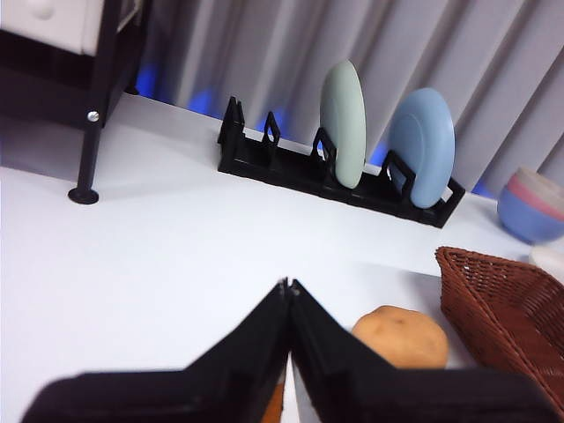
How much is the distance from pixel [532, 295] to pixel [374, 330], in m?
Around 0.302 m.
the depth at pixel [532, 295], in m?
It's about 0.506 m away.
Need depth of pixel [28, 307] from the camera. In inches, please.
Around 11.3 in.
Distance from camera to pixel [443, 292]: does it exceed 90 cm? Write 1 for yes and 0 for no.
0
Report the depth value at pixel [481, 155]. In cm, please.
94.0 cm or so.
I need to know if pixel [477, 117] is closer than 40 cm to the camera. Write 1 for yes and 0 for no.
0
